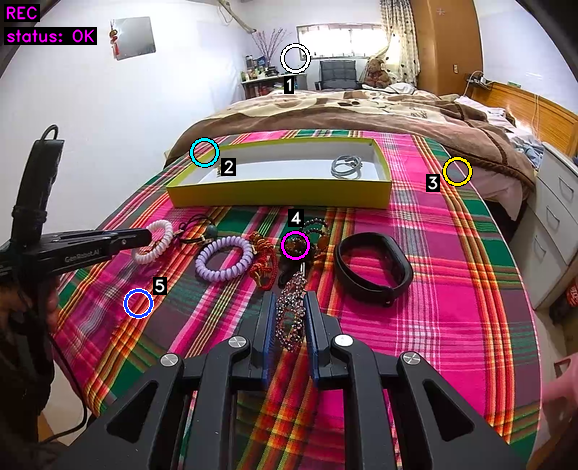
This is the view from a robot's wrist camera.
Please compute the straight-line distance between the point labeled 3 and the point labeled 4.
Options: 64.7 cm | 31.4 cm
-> 31.4 cm
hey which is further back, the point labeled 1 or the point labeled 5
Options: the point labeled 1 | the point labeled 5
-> the point labeled 1
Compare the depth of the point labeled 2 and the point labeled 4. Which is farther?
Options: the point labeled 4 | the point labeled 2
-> the point labeled 2
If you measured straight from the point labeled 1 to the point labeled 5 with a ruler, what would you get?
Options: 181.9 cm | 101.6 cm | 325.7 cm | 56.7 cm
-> 325.7 cm
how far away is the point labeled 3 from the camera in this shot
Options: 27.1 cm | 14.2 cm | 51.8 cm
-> 27.1 cm
